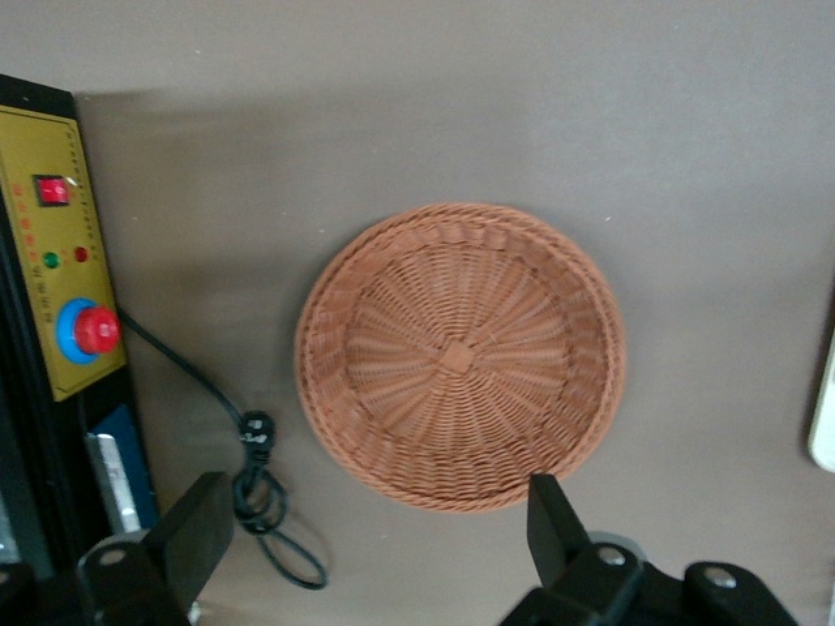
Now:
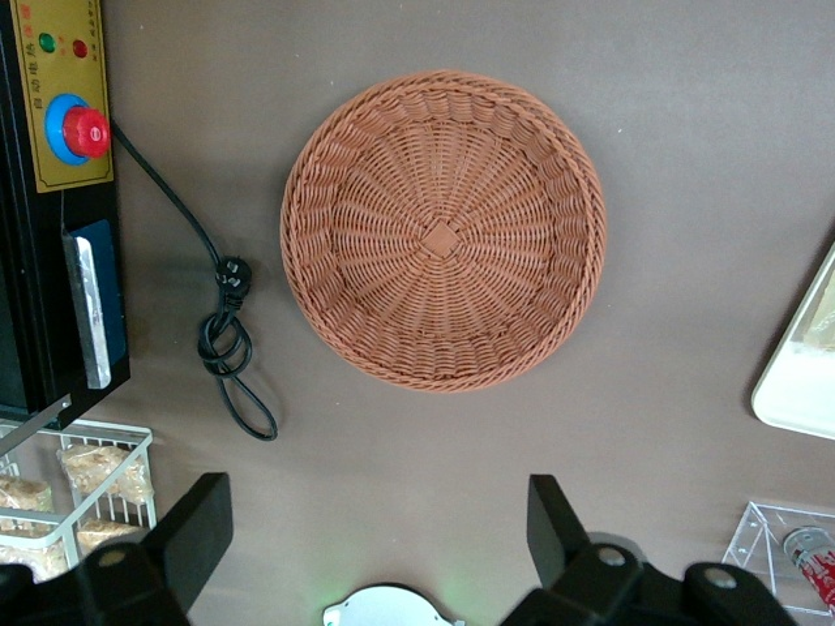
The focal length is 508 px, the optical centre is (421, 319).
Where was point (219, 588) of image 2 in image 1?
out of view
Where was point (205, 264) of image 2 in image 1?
[226, 424]
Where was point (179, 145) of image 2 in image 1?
[184, 316]
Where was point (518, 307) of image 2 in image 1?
[548, 405]
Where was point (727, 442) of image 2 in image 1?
[797, 496]
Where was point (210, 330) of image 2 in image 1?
[242, 489]
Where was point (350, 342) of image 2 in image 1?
[385, 477]
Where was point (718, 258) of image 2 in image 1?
[735, 317]
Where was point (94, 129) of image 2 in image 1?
[103, 326]
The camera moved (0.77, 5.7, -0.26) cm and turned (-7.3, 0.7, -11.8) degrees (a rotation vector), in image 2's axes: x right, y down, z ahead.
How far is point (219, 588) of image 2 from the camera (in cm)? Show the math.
In image 1: out of view, so can't triangulate
Depth by eye: about 73.2 cm
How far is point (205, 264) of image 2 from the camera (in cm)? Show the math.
In image 1: (226, 424)
Lens distortion: small
With the camera's turn undone = (226, 424) rotated by (7.3, -0.7, 11.8) degrees = (211, 317)
Disparity in y = 317 - 264 = 53 px
Pixels from centre = 317 - 319 = -2 px
Depth = (focal length * move down - pixels from centre * move ahead) / disparity = (508 * 5.7 - (-2) * (-0.26)) / 53 = (2895.6 - 0.52) / 53 = 2895.08 / 53 = 54.6 cm
